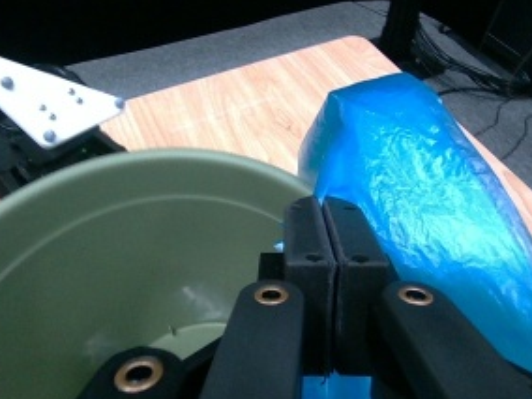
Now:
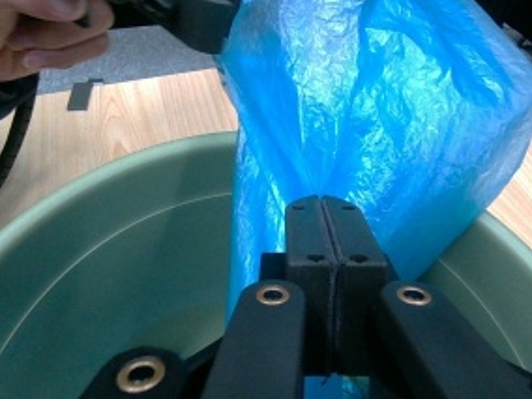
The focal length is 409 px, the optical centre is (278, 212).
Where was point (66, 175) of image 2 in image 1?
hidden
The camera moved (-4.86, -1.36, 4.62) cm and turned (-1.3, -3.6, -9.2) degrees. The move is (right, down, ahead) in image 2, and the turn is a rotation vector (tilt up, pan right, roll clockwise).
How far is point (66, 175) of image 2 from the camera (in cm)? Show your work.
In image 1: hidden, so can't triangulate
Estimated depth ≈ 40.1 cm
